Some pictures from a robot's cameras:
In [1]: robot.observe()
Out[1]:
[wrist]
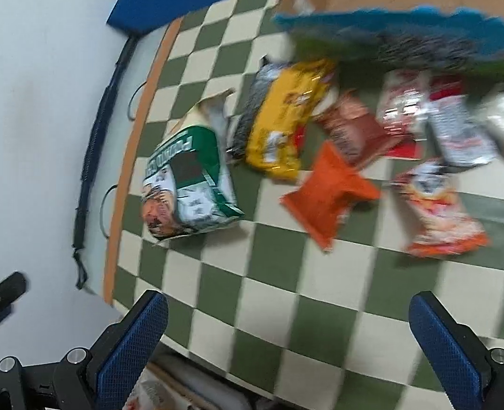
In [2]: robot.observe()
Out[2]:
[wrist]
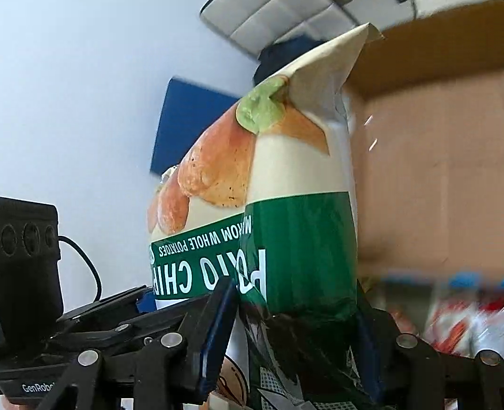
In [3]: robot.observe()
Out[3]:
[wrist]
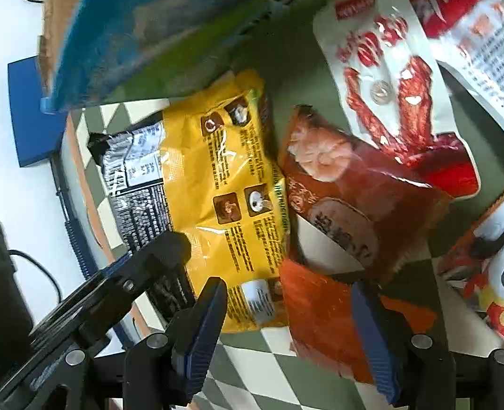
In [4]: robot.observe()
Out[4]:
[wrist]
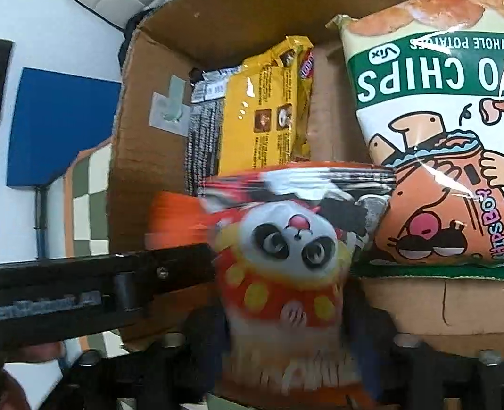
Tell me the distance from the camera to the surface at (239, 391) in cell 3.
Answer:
31.0 centimetres
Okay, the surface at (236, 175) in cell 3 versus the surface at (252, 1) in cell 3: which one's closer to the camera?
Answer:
the surface at (252, 1) in cell 3
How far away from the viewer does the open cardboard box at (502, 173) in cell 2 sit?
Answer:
21.4 centimetres
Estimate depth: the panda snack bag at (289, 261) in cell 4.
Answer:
10.2 centimetres
